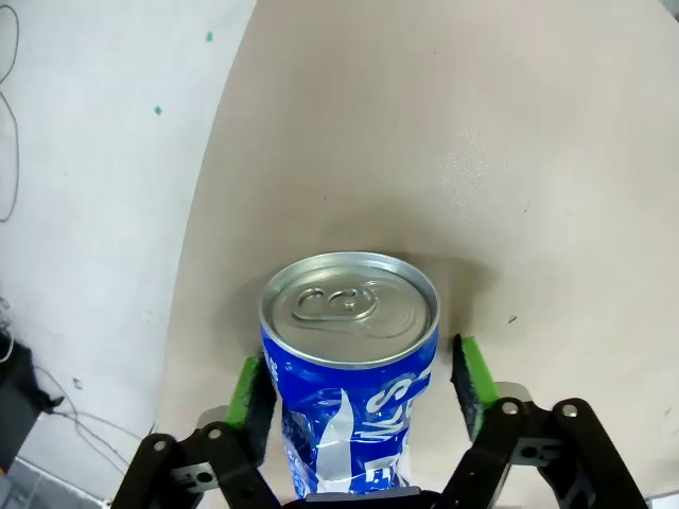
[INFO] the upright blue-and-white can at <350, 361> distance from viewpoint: 0.096 meters
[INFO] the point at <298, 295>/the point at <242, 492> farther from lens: The point at <298, 295>
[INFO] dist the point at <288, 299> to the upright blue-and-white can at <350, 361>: 0.028 meters
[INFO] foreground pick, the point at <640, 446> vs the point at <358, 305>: The point at <358, 305>
